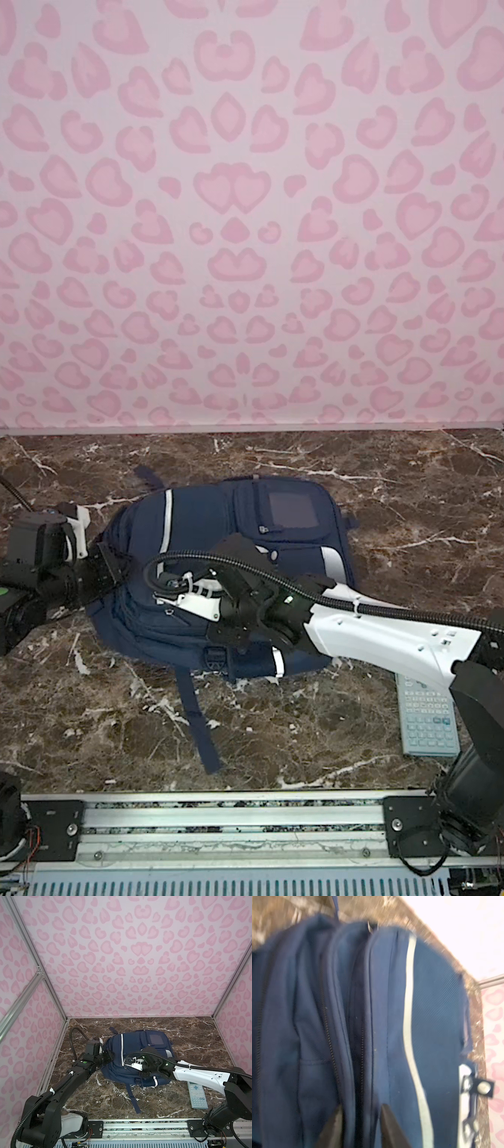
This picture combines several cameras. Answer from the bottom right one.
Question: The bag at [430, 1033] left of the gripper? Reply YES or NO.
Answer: NO

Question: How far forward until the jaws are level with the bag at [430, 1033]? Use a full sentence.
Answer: For the fingertips to be even with the bag at [430, 1033], the arm must advance 2.9 in.

